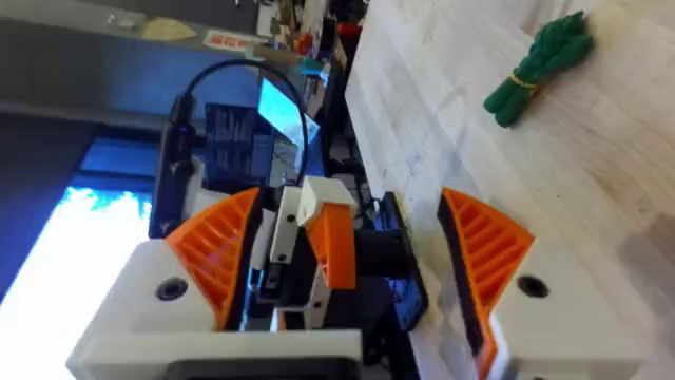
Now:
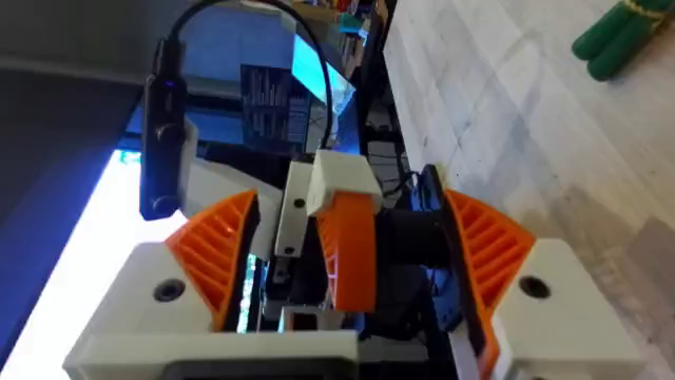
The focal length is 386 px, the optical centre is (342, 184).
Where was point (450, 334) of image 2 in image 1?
[411, 334]
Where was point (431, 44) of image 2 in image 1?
[386, 92]
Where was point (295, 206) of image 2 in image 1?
[288, 220]
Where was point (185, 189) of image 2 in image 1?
[189, 213]
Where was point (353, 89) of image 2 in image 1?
[318, 126]
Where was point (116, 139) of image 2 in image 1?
[69, 177]
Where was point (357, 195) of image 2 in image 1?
[340, 207]
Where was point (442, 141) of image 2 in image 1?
[398, 173]
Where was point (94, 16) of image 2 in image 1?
[51, 54]
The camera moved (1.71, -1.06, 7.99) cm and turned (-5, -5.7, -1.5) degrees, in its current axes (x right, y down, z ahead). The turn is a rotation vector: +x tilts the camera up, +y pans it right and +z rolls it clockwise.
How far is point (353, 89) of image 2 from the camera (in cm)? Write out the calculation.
Match in image 1: (318, 126)
Lens distortion: small
Corrected for the turn = (318, 126) rotated by (5, 5.7, 1.5) degrees = (358, 91)
Disparity in x = 358 - 353 = 5 px, too small to triangulate
Estimated depth: about 106.7 cm
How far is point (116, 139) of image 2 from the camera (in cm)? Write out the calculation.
Match in image 1: (69, 177)
Lens distortion: small
Corrected for the turn = (69, 177) rotated by (5, 5.7, 1.5) degrees = (122, 138)
Disparity in x = 122 - 116 = 6 px, too small to triangulate
Estimated depth: about 317.8 cm
